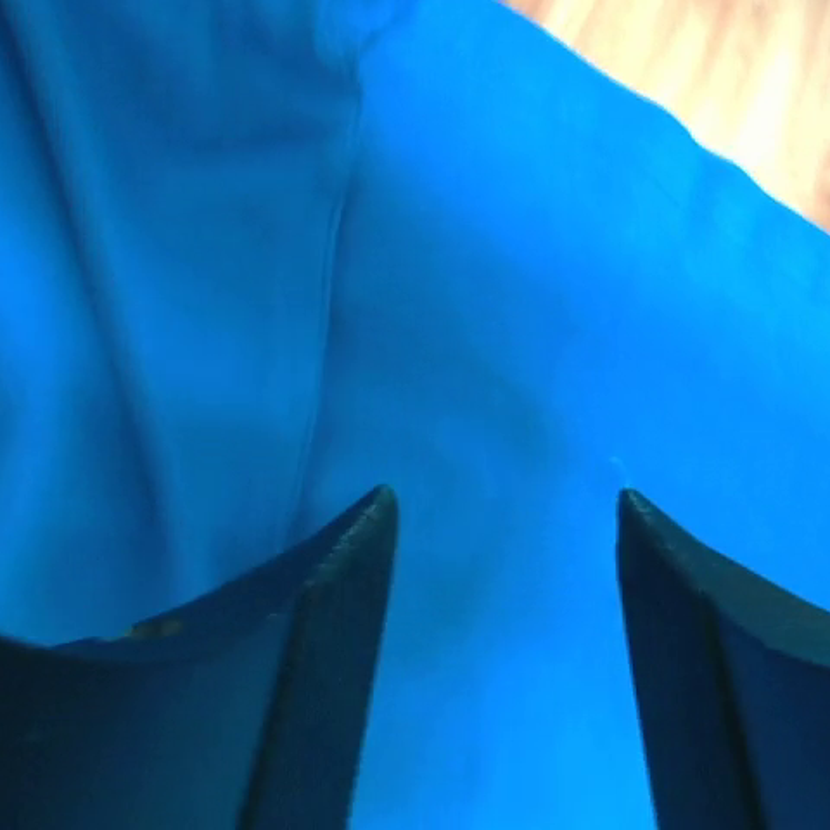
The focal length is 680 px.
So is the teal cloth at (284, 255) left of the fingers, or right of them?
left
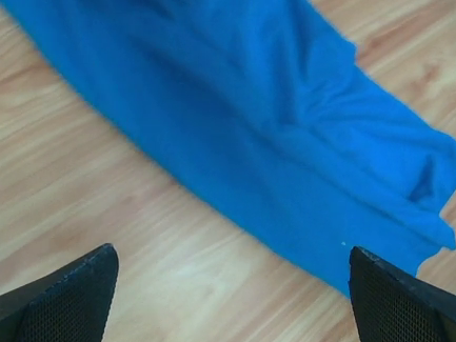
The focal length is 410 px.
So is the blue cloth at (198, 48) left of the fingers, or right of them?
left
